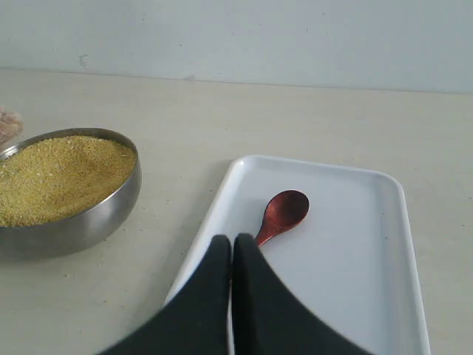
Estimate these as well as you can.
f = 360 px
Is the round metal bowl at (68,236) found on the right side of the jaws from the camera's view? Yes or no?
No
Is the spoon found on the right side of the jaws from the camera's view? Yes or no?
Yes
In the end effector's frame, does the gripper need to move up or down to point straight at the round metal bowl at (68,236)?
The gripper should go down.
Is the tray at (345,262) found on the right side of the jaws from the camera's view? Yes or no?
Yes
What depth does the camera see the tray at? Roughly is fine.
I'd say 34 centimeters.
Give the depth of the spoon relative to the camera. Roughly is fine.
The depth is 38 centimeters.
